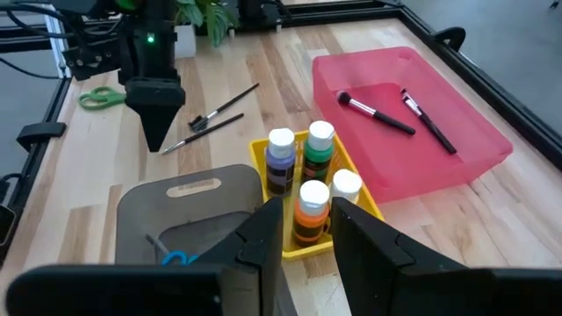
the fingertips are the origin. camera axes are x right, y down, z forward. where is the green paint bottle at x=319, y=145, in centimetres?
(3.1, -3.3, 20.4)
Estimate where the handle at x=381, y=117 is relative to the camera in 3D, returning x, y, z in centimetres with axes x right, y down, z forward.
(16.2, -6.7, 46.1)
